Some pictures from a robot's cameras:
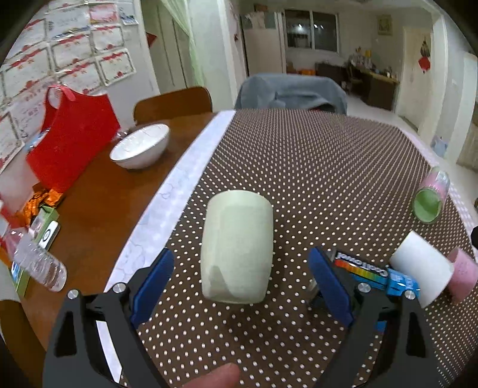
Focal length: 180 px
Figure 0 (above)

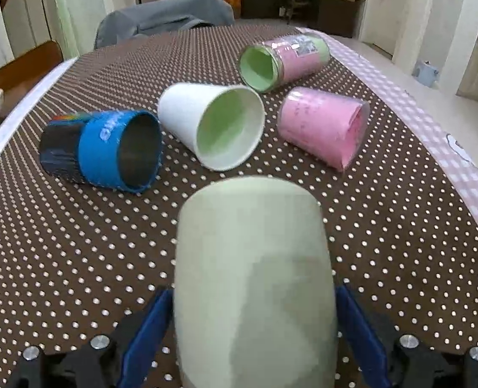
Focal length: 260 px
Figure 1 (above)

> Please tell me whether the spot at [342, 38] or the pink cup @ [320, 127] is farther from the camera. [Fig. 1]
The spot at [342, 38] is further away.
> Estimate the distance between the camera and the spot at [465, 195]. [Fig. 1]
I'd say 21 cm.
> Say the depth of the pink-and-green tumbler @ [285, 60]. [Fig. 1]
I'd estimate 29 cm.
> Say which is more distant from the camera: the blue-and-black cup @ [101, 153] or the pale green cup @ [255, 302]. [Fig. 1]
The blue-and-black cup is further.
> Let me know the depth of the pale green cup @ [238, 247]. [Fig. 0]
I'd say 16 cm.
